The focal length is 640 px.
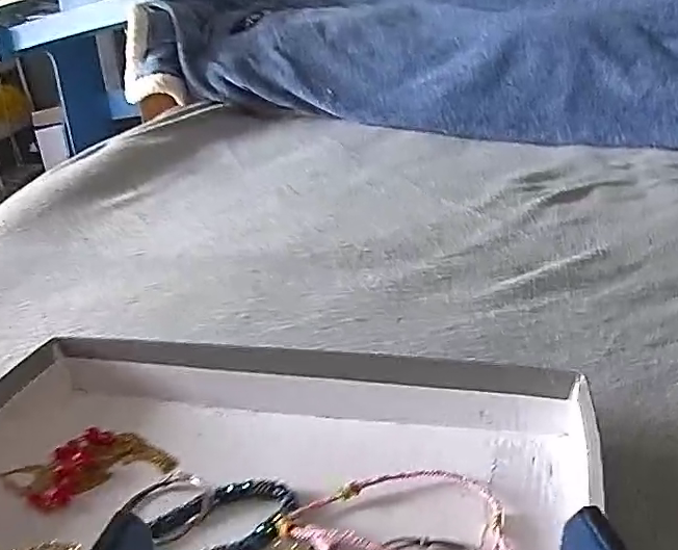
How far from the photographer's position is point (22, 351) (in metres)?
0.421

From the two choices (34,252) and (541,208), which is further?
(34,252)

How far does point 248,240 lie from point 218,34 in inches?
25.90

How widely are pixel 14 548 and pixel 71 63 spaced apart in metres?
1.909

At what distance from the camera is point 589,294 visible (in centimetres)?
40.8

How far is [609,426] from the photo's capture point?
0.923ft

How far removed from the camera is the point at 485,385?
276 millimetres

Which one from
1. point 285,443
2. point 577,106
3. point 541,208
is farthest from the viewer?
point 577,106

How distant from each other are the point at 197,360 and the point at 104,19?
4.648 ft

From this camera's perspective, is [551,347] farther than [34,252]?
No

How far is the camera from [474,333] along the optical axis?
1.250 feet

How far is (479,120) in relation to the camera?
2.900ft

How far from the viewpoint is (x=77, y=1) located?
1.448 m

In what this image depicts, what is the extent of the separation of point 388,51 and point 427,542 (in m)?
0.860

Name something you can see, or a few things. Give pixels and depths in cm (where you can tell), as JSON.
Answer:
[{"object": "shallow white tray", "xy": [318, 368], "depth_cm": 30.1}, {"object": "pink cord bracelet", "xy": [412, 508]}]

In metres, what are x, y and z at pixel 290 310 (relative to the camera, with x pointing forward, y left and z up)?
(0.433, 0.033, -0.024)

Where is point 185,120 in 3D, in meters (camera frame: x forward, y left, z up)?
(0.947, 0.234, 0.242)

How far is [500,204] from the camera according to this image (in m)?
0.565
